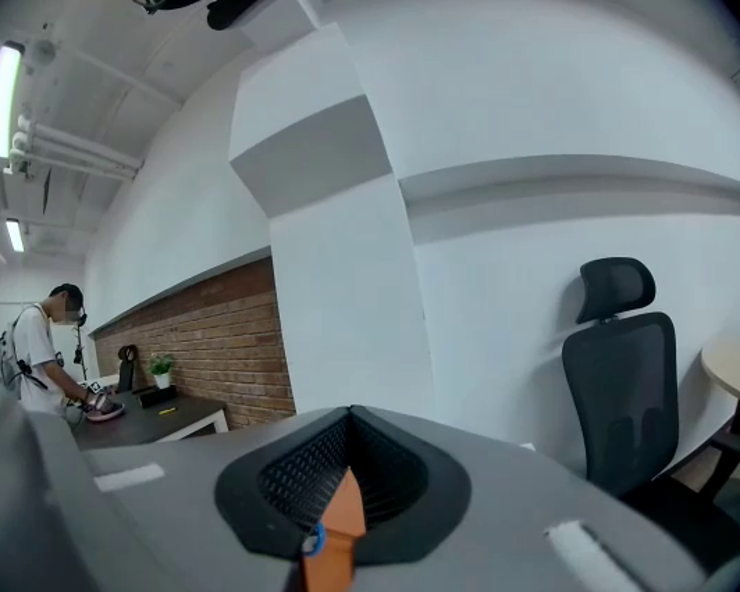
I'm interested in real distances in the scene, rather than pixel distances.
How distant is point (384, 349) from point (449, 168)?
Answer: 505 mm
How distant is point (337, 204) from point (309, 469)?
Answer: 582 mm
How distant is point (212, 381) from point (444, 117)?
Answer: 1564 mm
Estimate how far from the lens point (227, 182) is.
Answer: 749 mm
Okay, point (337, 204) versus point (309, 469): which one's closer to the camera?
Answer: point (309, 469)
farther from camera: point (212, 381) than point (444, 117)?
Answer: yes
